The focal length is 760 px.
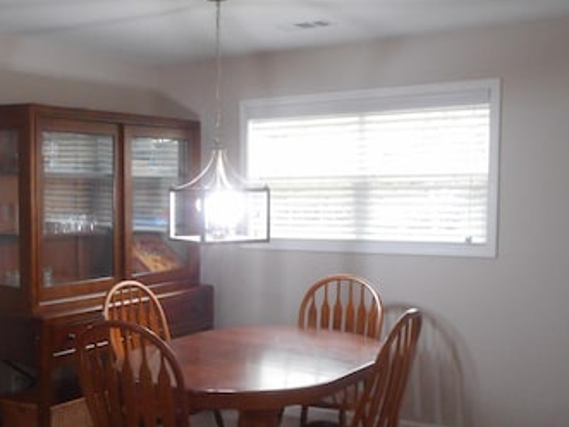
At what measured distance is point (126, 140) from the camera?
4.36m

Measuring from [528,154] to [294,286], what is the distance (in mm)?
1581

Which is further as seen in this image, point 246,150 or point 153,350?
point 246,150

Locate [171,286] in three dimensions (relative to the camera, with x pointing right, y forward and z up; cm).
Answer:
(-73, 478, -47)

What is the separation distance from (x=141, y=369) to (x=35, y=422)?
4.85 feet

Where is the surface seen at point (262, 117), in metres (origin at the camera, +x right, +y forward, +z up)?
(-0.16, 5.03, 0.62)

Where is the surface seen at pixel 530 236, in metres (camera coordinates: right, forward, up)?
(1.30, 4.25, -0.13)

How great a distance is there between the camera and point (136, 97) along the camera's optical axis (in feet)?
17.0

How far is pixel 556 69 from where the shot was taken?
13.8 feet

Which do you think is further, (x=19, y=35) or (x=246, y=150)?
(x=246, y=150)

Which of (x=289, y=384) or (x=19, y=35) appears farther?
(x=19, y=35)

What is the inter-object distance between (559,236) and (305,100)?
1.69 metres

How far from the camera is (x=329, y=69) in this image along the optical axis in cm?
480

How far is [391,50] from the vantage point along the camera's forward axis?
460 centimetres

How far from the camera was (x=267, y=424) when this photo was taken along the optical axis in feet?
10.8

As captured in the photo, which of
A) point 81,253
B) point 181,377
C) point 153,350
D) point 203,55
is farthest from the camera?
point 203,55

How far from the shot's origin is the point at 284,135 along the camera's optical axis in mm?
4976

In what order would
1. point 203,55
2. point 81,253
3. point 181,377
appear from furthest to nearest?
point 203,55 > point 81,253 > point 181,377

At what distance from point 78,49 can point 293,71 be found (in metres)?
1.35

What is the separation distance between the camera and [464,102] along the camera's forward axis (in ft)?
14.5

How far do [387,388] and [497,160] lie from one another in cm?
181

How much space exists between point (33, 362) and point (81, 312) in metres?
0.37

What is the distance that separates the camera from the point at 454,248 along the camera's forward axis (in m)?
4.42
